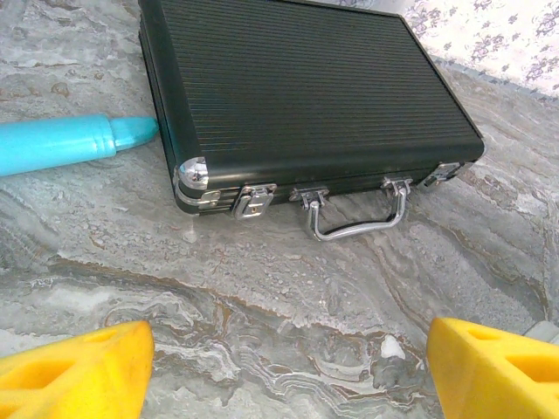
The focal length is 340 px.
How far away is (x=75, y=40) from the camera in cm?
31.2

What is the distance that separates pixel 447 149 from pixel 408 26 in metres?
0.18

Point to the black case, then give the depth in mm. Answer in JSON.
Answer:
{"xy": [306, 87], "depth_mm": 283}

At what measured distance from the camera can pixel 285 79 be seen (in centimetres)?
27.9

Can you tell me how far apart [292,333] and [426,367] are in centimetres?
11.6

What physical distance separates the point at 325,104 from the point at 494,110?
0.36m

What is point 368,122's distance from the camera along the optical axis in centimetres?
28.8

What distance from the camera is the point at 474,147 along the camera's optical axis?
0.32 metres

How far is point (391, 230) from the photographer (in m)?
0.33

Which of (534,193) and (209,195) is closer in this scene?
(209,195)

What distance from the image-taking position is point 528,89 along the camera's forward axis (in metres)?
0.58

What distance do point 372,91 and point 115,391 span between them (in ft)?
0.99

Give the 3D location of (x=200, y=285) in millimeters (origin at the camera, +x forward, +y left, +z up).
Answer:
(244, 59, -54)

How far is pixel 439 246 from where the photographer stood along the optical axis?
0.34 m

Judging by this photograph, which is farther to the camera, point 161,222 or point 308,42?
point 308,42

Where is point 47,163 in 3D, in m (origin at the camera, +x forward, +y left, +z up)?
(0.232, 0.162, 0.032)

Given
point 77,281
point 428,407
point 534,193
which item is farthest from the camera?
point 534,193

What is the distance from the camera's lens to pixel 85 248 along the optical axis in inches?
9.08
